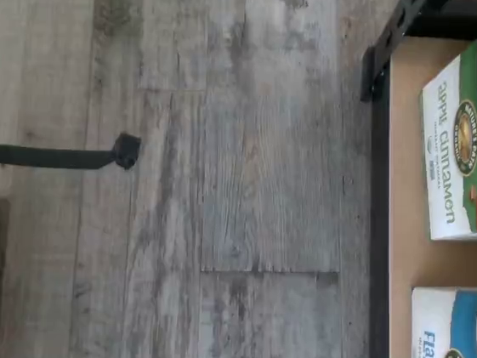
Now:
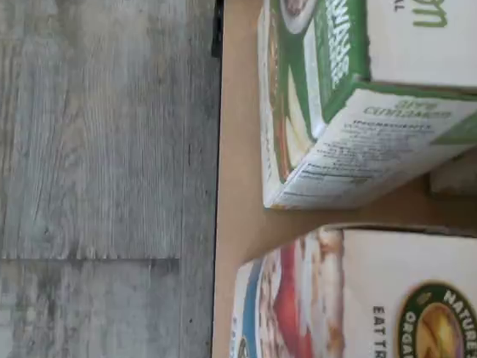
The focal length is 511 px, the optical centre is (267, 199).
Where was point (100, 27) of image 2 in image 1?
[267, 78]
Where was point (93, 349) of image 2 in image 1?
[274, 344]
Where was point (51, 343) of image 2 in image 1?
[242, 338]
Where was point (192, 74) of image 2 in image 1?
[343, 117]
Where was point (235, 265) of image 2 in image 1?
[407, 285]
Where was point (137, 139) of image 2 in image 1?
[300, 172]
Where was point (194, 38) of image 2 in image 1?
[344, 86]
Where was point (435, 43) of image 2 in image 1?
out of view
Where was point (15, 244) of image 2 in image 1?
[211, 259]
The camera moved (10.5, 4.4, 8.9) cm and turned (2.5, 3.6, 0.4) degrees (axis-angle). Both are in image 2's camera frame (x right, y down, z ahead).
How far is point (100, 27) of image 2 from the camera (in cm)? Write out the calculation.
Match in image 1: (267, 78)
Lens distortion: small
With the camera's turn undone = (267, 78) rotated by (-2.5, -3.6, -0.4) degrees = (234, 101)
Shift in x = 234 − 100 = 134 px
Pixels from centre = 234 − 267 = -33 px
Depth = (focal length × move right − pixels from centre × move ahead) ÷ shift = (511 × 10.5 − (-33) × 8.9) ÷ 134 = (5365.5 − (-293.7)) ÷ 134 = 5659.2 ÷ 134 = 42.2 cm
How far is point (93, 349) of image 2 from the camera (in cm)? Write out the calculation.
Match in image 1: (274, 344)
Lens distortion: small
With the camera's turn undone = (274, 344) rotated by (-2.5, -3.6, -0.4) degrees = (243, 369)
Shift in x = 243 − 93 = 150 px
Pixels from centre = 243 − 267 = -24 px
Depth = (focal length × move right − pixels from centre × move ahead) ÷ shift = (511 × 10.5 − (-24) × 8.9) ÷ 150 = (5365.5 − (-213.6)) ÷ 150 = 5579.1 ÷ 150 = 37.2 cm
